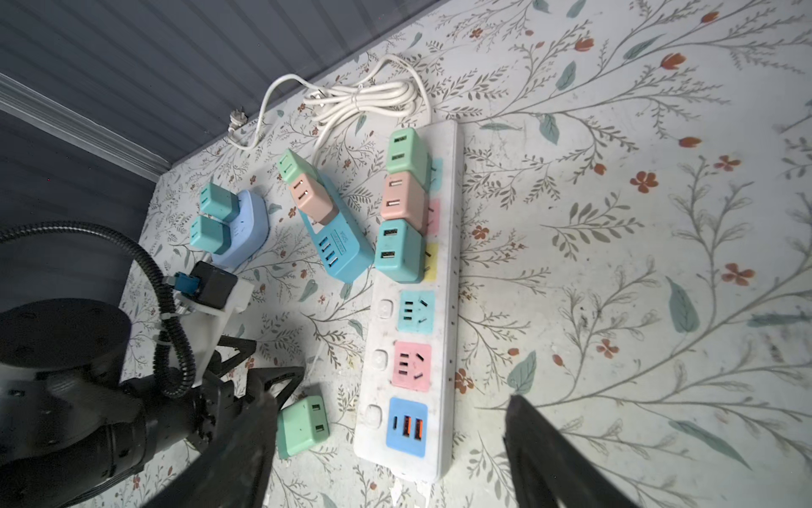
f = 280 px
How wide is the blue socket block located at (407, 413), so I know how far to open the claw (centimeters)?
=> Roughly 3.0 cm
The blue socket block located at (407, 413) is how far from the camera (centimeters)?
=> Roughly 22.6 cm
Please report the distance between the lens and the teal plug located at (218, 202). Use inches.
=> Roughly 16.0 in
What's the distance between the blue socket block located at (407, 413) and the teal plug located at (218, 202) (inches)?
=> Roughly 14.4 in
